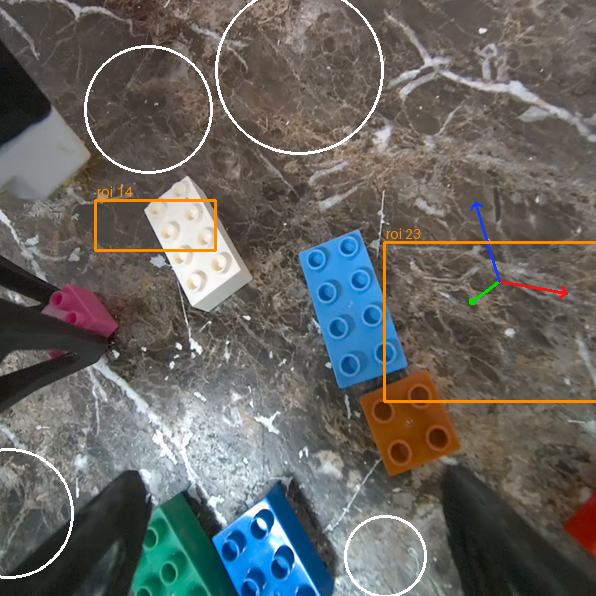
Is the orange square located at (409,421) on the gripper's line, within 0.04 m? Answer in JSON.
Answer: {"estimate": false}
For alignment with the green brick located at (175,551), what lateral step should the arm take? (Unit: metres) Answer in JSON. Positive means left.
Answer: {"left_m": 0.056}
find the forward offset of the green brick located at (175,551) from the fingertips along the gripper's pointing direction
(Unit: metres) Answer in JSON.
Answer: {"estimate_m": 0.027}
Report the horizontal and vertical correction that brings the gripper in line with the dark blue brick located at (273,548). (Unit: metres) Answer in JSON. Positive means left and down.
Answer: {"left_m": 0.009, "down_m": 0.068}
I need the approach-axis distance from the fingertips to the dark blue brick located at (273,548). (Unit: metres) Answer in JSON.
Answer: {"estimate_m": 0.022}
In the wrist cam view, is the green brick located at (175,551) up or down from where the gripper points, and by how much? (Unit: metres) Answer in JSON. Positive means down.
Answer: {"down_m": 0.081}
